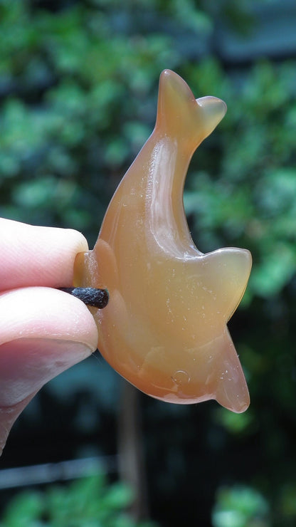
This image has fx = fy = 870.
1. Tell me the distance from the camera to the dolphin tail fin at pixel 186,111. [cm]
It's about 12.7cm away.
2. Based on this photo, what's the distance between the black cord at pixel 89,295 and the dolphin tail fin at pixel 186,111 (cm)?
It comes to 3.0cm.
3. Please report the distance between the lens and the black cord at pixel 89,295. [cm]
Depth: 12.8cm.
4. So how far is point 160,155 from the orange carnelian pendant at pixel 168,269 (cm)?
That's roughly 1.7cm.
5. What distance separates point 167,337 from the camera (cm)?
I'd estimate 12.6cm.
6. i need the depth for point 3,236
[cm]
Roughly 13.3cm from the viewpoint.
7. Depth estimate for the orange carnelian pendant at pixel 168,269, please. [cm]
The camera is 12.6cm from the orange carnelian pendant at pixel 168,269.
